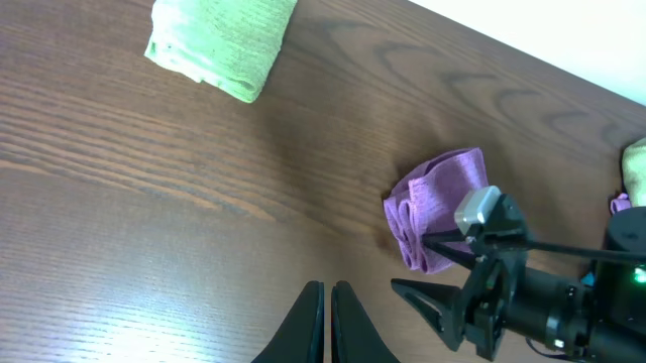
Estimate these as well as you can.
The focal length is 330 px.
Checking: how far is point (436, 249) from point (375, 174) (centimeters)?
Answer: 11.5
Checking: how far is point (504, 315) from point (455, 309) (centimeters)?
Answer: 4.1
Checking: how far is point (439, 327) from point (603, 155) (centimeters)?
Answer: 49.2
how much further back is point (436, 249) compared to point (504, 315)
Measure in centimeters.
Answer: 10.1
